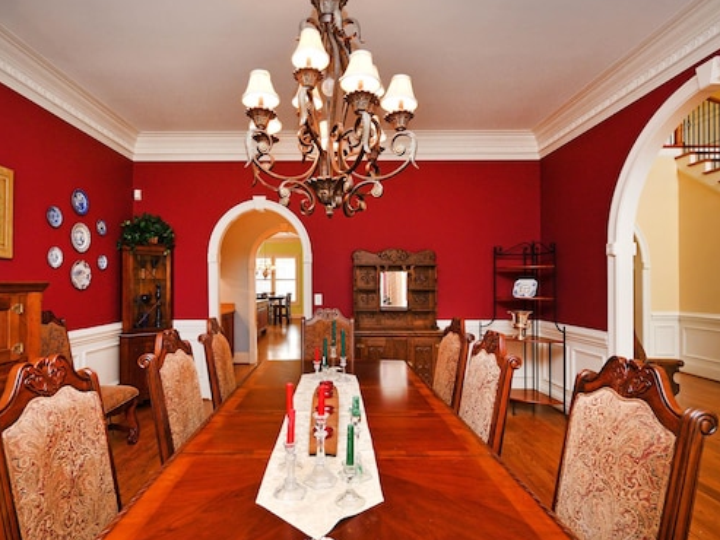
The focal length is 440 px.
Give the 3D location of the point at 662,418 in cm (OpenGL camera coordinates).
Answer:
(77, -38, -115)

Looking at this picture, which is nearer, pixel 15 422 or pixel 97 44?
pixel 15 422

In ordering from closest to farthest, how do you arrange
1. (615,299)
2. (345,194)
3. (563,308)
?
(345,194), (615,299), (563,308)

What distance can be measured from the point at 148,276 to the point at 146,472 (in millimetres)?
2238

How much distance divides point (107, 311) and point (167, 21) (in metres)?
2.82

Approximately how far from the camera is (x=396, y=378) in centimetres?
278

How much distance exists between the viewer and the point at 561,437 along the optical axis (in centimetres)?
378

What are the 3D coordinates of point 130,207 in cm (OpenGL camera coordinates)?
(-254, 69, -485)

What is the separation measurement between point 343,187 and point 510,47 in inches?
74.1

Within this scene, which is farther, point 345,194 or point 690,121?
point 690,121

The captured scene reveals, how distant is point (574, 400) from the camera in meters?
1.53

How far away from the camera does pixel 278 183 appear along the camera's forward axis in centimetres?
515

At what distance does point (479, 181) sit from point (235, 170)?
275 centimetres

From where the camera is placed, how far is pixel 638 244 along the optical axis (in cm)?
653

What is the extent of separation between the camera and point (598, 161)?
3994 mm

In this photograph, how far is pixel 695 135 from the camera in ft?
22.8

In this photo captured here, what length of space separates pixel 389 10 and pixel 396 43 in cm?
37

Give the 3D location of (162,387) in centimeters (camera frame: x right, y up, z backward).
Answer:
(-82, -49, -181)

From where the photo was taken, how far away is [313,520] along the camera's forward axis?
3.54ft

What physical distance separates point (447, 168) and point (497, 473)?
411 cm

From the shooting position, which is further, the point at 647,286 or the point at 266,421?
the point at 647,286

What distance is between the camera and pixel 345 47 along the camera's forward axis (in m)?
2.19

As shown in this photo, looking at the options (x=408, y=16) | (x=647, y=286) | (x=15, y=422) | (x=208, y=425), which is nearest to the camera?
(x=15, y=422)
